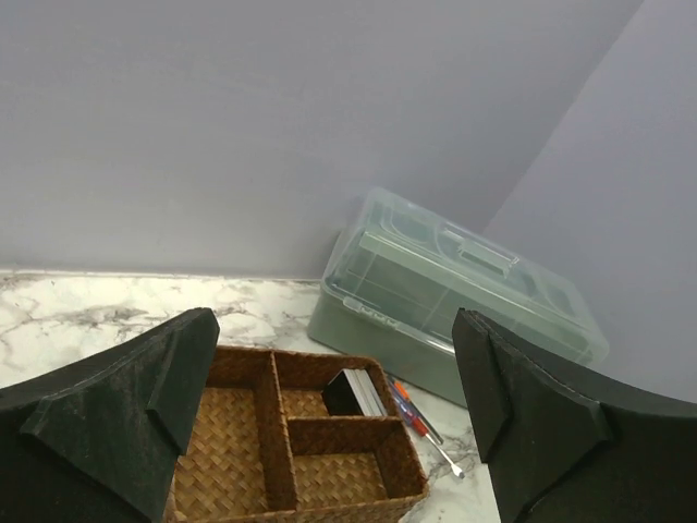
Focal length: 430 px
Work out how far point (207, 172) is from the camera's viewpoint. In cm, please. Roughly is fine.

~58 cm

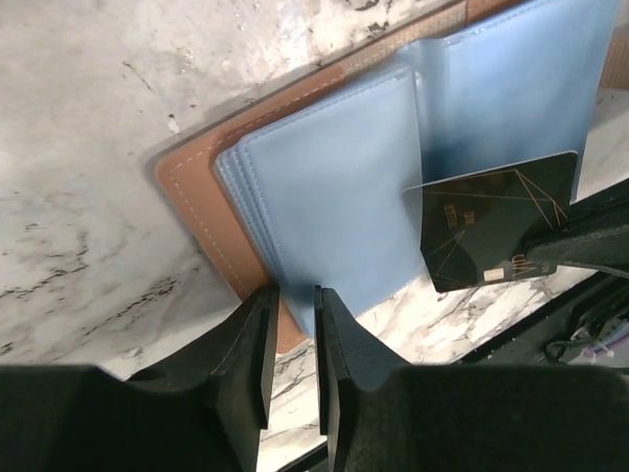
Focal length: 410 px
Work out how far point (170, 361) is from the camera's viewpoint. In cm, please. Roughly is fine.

~8 cm

